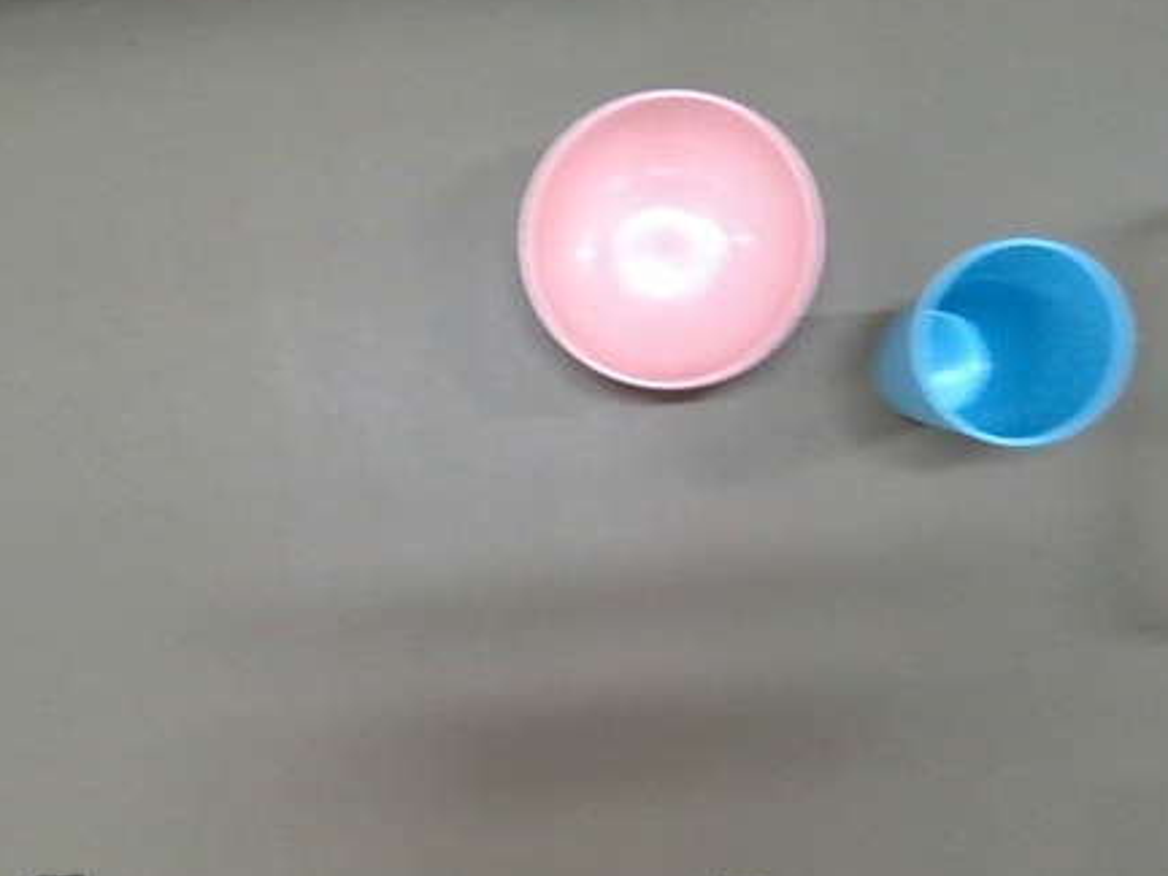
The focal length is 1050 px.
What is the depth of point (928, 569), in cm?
53.2
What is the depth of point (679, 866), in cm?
55.2
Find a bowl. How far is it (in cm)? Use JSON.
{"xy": [669, 239], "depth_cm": 52.0}
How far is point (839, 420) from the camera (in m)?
0.53
